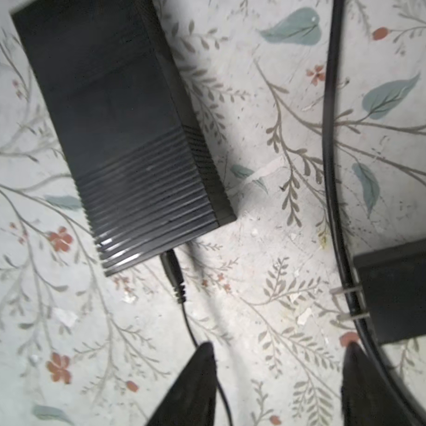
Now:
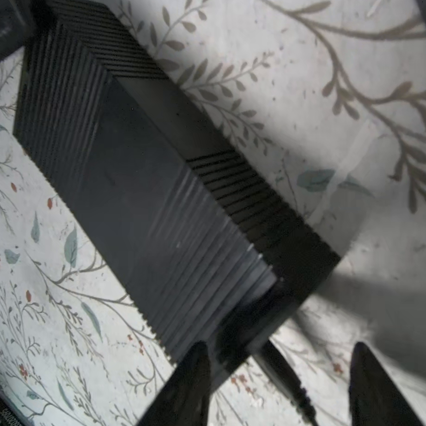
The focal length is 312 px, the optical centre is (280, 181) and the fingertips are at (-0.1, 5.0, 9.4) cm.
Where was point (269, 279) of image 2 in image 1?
[205, 209]
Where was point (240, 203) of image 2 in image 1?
[203, 163]
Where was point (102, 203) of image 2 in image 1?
[91, 115]
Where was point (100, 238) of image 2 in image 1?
[70, 136]
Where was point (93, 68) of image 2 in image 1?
[140, 31]
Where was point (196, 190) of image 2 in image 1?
[180, 143]
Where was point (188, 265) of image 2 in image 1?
[152, 183]
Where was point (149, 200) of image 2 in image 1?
[138, 132]
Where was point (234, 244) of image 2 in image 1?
[193, 183]
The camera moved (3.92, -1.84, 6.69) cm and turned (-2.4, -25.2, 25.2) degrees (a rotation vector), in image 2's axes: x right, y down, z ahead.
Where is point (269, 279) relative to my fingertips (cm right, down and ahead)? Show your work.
In image 1: (205, 209)
Lens distortion: small
Corrected for the turn = (205, 209) rotated by (2.4, 25.2, -25.2) degrees = (356, 195)
Parallax in x = 356 − 269 = 87 px
Pixels from centre = 356 − 280 = 76 px
Depth = (focal length × move right − pixels from centre × move ahead) ÷ parallax = (312 × 3.92 − 76 × 6.69) ÷ 87 = (1223.04 − 508.44) ÷ 87 = 714.6 ÷ 87 = 8.2 cm
Right of the camera ≈ -0.3 cm
Down from the camera ≈ 2.4 cm
Offset = (right, down, depth) − fingertips = (-0.3, 2.4, 8.2) − (-0.1, 5.0, 9.4) = (-0.2, -2.6, -1.2) cm
Between the fingers? no
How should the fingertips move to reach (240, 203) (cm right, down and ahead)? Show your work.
In image 1: (203, 163)
Lens distortion: small
Corrected for the turn = (203, 163) rotated by (2.4, 25.2, -25.2) degrees = (335, 155)
Parallax in x = 335 − 240 = 95 px
Pixels from centre = 335 − 280 = 55 px
Depth = (focal length × move right − pixels from centre × move ahead) ÷ parallax = (312 × 3.92 − 55 × 6.69) ÷ 95 = (1223.04 − 367.95) ÷ 95 = 855.09 ÷ 95 = 9.0 cm
Right of the camera = (x − centre x) × depth ÷ focal length = (240 − 280) × 9.0 ÷ 312 = -1.2 cm
Down from the camera = (y − centre y) × depth ÷ focal length = (203 − 181) × 9.0 ÷ 312 = 0.6 cm
Offset = (right, down, depth) − fingertips = (-1.2, 0.6, 9.0) − (-0.1, 5.0, 9.4) = (-1.1, -4.4, -0.4) cm
Between the fingers? no
